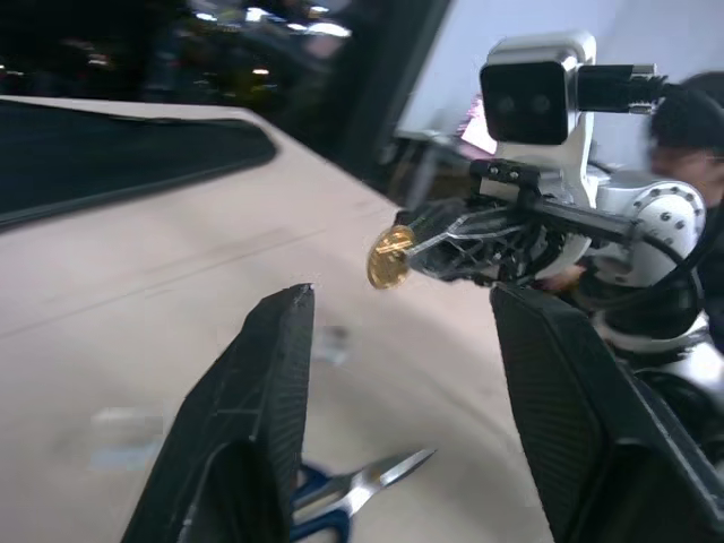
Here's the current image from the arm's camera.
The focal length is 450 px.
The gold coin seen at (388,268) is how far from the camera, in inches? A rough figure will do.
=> Its depth is about 6 in.
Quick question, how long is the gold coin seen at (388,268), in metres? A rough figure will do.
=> It's 0.02 m long.
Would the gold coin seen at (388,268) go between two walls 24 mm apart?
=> Yep.
